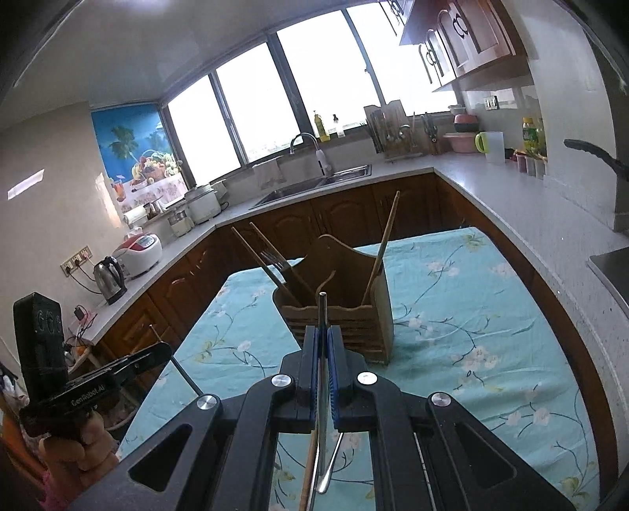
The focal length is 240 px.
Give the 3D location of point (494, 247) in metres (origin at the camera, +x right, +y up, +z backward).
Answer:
(0.405, 0.052, -0.452)

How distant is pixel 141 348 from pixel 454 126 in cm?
219.2

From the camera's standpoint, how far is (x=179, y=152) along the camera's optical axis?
1945 mm

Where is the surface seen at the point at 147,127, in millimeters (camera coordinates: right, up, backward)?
(-1632, 1351, -1557)

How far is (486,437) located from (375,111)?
5.392 ft

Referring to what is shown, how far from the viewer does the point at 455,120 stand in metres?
1.168

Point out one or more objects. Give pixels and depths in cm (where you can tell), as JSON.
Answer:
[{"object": "slim metal handle", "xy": [322, 314]}, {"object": "holder", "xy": [354, 314], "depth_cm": 28.9}, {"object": "fork", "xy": [271, 258]}]

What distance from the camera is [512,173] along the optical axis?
68.7 centimetres

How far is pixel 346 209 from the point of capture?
129.8 centimetres

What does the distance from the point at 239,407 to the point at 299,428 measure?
0.067 ft

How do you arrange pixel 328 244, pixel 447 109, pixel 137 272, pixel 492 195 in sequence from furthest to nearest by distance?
pixel 447 109
pixel 137 272
pixel 492 195
pixel 328 244

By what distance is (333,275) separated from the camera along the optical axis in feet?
1.079

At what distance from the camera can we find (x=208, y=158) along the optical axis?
1985mm

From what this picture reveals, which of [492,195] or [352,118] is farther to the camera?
[352,118]

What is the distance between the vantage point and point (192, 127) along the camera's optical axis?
182.8cm

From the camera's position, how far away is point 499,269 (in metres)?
0.389

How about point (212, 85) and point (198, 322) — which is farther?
point (212, 85)

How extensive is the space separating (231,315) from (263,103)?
6.187ft
